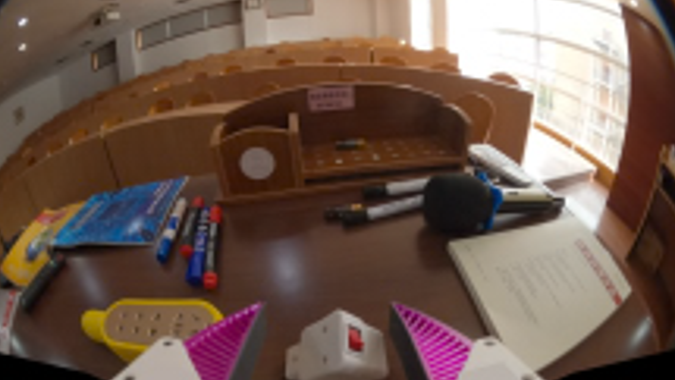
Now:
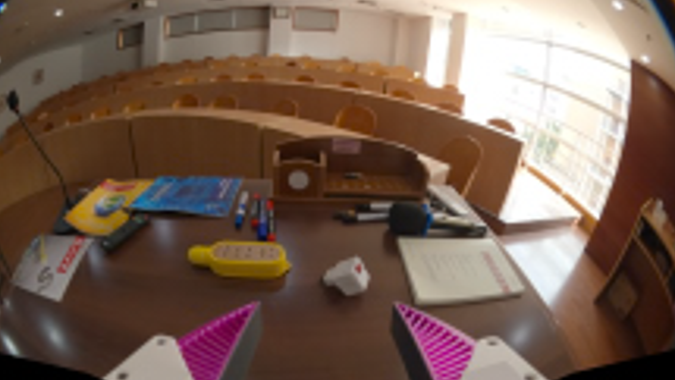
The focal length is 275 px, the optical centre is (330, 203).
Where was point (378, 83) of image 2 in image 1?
[364, 54]
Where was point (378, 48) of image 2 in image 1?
[358, 25]
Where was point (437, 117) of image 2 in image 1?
[436, 77]
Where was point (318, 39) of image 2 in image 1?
[295, 23]
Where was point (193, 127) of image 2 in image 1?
[167, 131]
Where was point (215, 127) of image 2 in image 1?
[189, 126]
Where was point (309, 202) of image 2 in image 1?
[282, 198]
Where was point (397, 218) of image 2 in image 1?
[438, 204]
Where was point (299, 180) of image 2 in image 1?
[260, 164]
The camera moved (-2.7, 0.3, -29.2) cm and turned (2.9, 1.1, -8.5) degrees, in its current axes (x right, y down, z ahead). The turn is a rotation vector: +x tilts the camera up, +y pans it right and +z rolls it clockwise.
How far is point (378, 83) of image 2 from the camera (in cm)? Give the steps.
Same point in image 1: (364, 54)
Lens distortion: too large to triangulate
Depth by eye: about 364.4 cm
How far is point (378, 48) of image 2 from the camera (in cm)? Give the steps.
Same point in image 1: (358, 25)
Lens distortion: too large to triangulate
Depth by eye: about 639.3 cm
